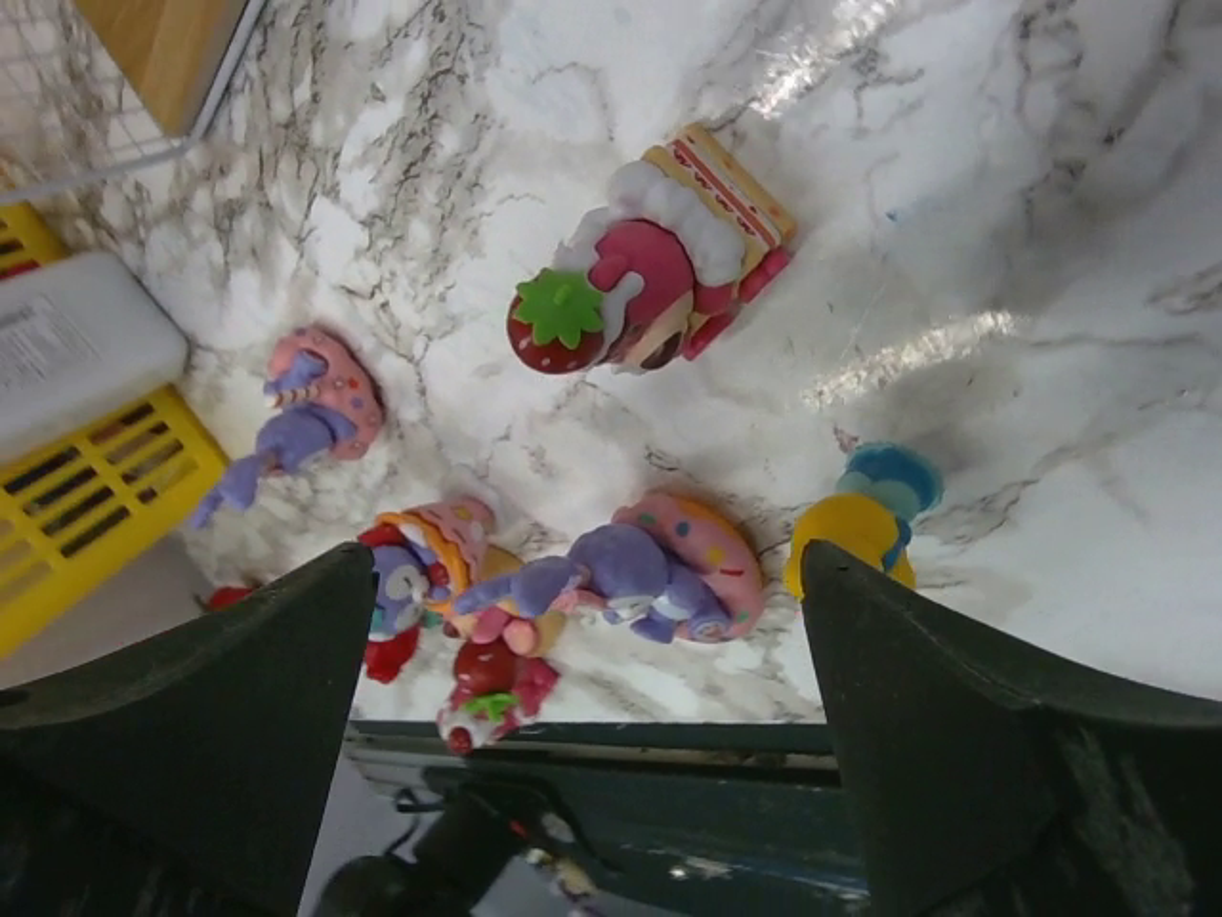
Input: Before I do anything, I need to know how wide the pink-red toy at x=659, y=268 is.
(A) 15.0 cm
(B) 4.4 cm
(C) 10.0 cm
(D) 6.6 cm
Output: B
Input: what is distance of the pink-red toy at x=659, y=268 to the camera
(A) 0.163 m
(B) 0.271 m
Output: A
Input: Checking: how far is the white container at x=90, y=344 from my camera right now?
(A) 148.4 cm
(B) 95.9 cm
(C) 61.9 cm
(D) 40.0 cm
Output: D
